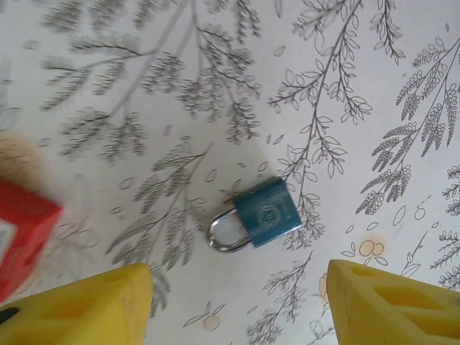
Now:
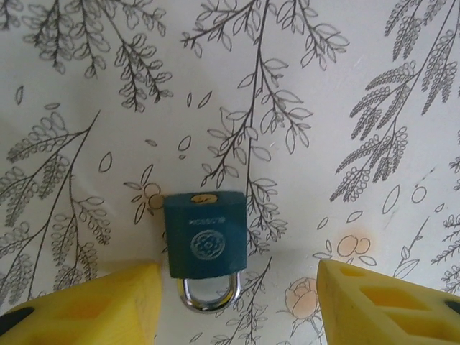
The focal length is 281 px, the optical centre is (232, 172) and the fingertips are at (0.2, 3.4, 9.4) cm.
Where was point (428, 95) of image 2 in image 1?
[425, 144]
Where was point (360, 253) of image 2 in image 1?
[376, 254]
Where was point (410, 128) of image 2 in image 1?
[413, 166]
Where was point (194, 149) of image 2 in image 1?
[268, 171]
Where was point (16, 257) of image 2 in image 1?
[143, 235]
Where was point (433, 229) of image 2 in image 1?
[431, 241]
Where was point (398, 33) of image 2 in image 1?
[405, 104]
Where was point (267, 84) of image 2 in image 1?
[319, 132]
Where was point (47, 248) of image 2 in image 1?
[164, 231]
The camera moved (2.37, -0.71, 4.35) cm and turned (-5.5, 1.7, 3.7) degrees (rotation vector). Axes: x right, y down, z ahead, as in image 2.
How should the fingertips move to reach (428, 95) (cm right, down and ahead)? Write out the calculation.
Match in image 1: (425, 144)
Lens distortion: small, but the shift is too small to rely on once the turn is undone
Depth ≈ 9.2 cm
Right of the camera ≈ 6.5 cm
Down from the camera ≈ -2.6 cm
From the fingertips = (right, down, depth) − fingertips = (6.5, -2.6, 9.2) − (0.2, 3.4, 9.4) = (6.3, -6.0, -0.2) cm
Is that point where the fingertips would close? no
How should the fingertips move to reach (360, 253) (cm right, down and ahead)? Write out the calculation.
Match in image 1: (376, 254)
Lens distortion: small
Corrected for the turn = (376, 254) rotated by (5.5, -1.7, -3.7) degrees = (367, 216)
Disparity in y = 216 − 253 = -37 px
Pixels from centre = 216 − 172 = 44 px
Depth = (focal length × move down − pixels from centre × move ahead) / disparity = (281 × (-0.71) − 44 × 4.35) / (-37) = (-199.51 − 191.4) / (-37) = -390.91 / (-37) = 10.6 cm
Right of the camera = (x − centre x) × depth / focal length = (360 − 232) × 10.6 / 281 = 4.8 cm
Down from the camera = (y − centre y) × depth / focal length = (253 − 172) × 10.6 / 281 = 3.1 cm
From the fingertips = (right, down, depth) − fingertips = (4.8, 3.1, 10.6) − (0.2, 3.4, 9.4) = (4.6, -0.3, 1.2) cm
Is that point where the fingertips would close? maybe
